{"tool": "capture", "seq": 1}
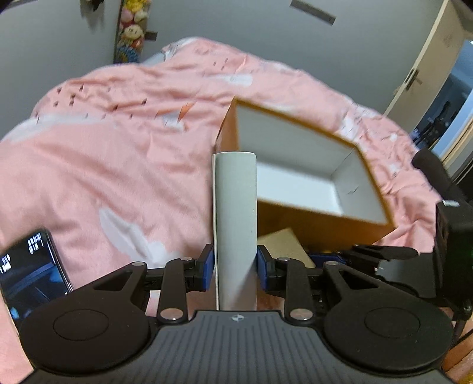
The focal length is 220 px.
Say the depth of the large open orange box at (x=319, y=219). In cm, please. Approximately 26.0 cm
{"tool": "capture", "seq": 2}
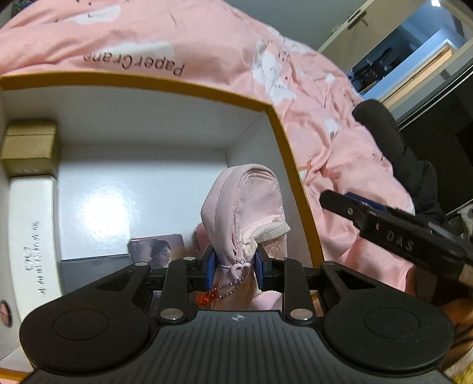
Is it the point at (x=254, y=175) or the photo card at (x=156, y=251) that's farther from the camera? The photo card at (x=156, y=251)
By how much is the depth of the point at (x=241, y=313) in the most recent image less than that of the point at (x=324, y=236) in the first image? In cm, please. 23.8 cm
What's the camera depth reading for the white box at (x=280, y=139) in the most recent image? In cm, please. Approximately 23.6 cm
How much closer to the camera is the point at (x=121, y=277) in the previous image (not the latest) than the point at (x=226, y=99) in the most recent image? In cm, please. 13.5 cm
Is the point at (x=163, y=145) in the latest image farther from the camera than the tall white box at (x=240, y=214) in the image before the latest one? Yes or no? Yes
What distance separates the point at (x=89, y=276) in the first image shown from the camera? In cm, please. Approximately 13.5 cm
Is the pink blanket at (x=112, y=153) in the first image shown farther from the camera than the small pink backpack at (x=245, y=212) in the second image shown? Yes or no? Yes
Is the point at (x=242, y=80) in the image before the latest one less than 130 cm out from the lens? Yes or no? Yes
